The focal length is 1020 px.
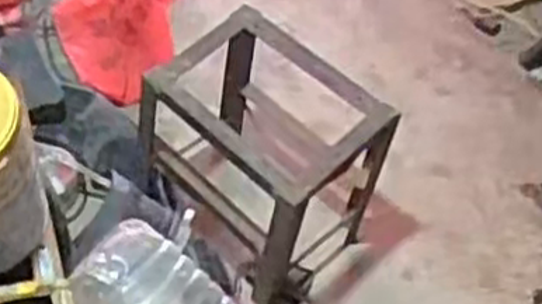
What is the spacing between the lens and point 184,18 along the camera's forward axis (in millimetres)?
1588

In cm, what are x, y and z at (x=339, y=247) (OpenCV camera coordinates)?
(9.5, 13.5, 147.8)

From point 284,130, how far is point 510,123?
0.396 metres

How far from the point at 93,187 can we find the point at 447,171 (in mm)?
551

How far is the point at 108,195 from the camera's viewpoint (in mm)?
1448

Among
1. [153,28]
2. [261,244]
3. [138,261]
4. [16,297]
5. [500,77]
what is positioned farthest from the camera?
[500,77]

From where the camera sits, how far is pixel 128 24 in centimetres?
159.6

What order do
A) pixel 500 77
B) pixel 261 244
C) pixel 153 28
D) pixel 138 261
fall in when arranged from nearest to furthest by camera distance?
pixel 138 261 < pixel 261 244 < pixel 153 28 < pixel 500 77

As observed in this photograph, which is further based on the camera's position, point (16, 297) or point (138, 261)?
point (138, 261)

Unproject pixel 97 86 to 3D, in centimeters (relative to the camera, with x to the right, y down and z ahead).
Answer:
(-26.9, -10.2, 156.3)

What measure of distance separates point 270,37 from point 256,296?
1.178ft

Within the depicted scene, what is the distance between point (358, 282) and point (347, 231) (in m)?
0.072

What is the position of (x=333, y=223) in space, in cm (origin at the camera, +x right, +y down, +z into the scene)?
(8.7, 10.1, 147.4)

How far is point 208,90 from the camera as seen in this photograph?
1556 mm

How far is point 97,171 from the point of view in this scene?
57.88 inches

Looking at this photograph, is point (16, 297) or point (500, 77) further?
point (500, 77)

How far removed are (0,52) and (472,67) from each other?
77.6 cm

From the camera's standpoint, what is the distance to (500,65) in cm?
175.1

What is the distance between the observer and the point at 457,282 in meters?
1.498

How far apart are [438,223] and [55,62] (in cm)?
64.8

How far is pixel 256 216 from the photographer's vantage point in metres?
1.380

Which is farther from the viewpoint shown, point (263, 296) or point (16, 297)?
point (263, 296)

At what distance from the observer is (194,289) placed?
1257 millimetres
